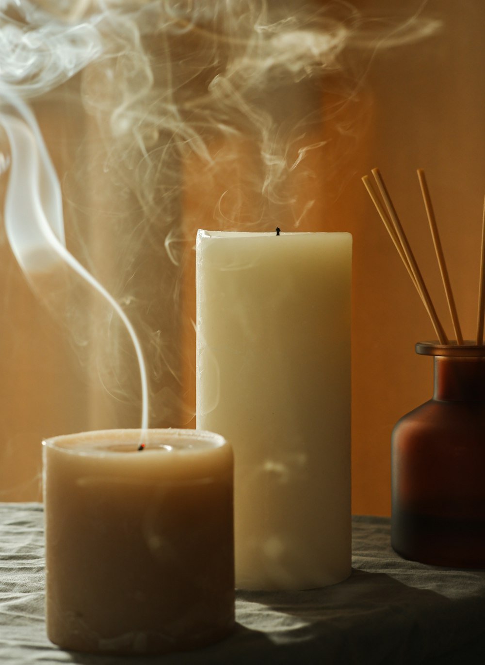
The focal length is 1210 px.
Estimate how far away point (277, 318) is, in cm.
53.9
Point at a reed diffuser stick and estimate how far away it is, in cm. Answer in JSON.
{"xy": [440, 255], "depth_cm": 59.3}
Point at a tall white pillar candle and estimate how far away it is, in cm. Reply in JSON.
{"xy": [281, 398], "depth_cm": 54.0}
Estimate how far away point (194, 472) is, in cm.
47.6
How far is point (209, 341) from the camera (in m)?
0.554
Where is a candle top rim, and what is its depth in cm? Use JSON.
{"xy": [134, 440], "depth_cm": 50.8}
